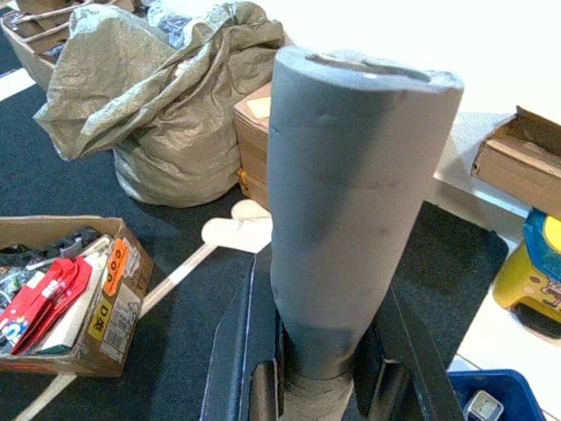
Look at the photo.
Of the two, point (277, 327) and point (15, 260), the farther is point (15, 260).
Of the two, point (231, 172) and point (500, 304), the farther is point (231, 172).
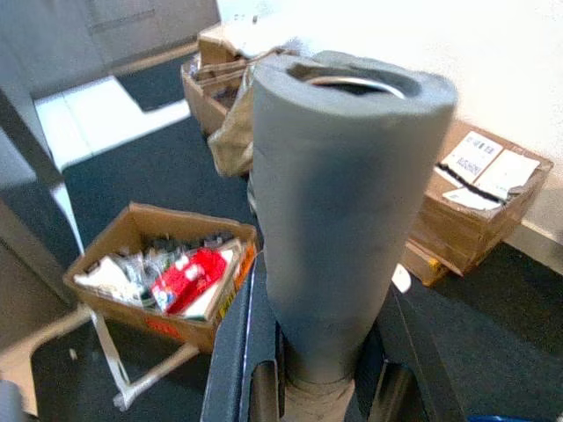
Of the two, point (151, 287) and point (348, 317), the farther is point (151, 287).
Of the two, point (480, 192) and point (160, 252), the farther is point (160, 252).
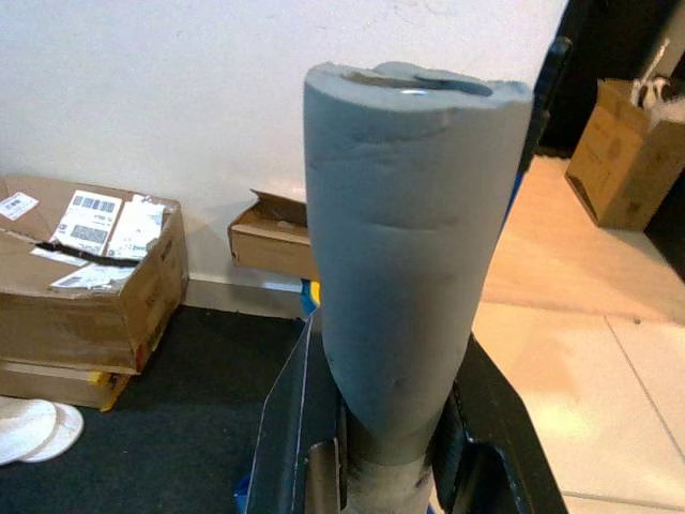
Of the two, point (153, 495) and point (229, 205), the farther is point (229, 205).
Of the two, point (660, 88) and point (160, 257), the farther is point (660, 88).
